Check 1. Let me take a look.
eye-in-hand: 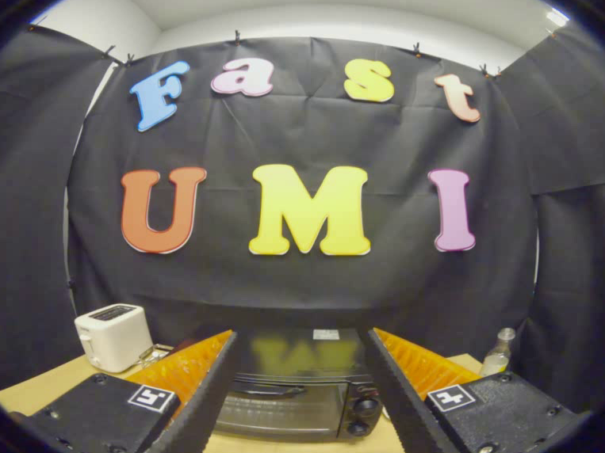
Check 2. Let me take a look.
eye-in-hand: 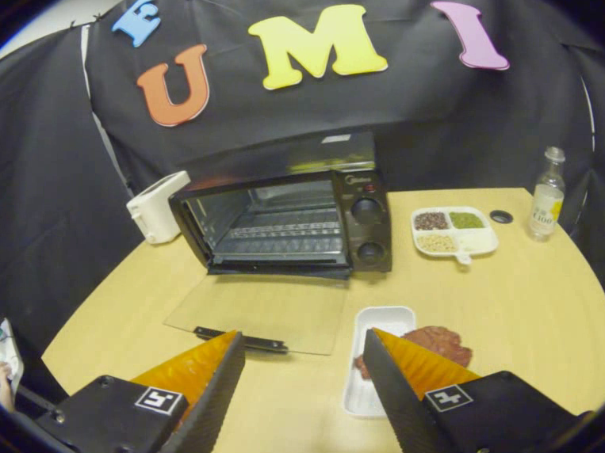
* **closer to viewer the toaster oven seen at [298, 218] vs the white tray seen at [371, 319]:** white tray
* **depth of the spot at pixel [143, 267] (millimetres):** 584
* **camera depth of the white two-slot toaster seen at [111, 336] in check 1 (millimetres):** 407
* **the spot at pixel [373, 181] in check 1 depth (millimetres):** 759
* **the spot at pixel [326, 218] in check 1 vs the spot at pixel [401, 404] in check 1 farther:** spot at pixel [326, 218] in check 1
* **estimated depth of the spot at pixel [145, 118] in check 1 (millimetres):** 754
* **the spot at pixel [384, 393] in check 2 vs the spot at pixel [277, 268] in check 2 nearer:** spot at pixel [384, 393] in check 2
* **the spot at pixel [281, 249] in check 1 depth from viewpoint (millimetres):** 722
